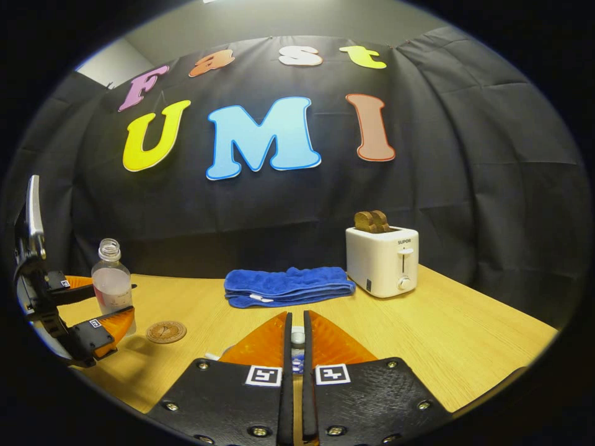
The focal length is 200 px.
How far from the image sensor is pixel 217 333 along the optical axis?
0.971 ft

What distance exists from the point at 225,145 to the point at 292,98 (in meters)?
0.327

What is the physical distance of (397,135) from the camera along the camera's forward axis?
0.647 metres

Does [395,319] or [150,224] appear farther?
[150,224]

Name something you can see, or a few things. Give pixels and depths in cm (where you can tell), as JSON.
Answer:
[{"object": "teapot lid", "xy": [298, 337]}, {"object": "round brown coaster", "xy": [166, 331], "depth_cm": 26.5}]

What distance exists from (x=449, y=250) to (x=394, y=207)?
29.1 cm

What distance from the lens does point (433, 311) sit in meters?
0.288

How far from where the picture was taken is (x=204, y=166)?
0.607m

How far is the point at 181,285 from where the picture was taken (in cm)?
56.6

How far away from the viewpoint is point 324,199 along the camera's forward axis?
0.629m

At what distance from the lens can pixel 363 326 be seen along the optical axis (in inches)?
11.81

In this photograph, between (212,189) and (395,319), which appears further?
(212,189)

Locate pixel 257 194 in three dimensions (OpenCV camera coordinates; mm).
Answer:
(-127, -105, 617)

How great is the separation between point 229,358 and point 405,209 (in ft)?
2.418

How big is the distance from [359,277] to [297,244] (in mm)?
236

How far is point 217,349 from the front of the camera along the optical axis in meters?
0.245

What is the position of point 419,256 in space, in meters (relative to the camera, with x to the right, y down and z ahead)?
(0.465, 0.142, 0.638)

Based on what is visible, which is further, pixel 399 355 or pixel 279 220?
pixel 279 220
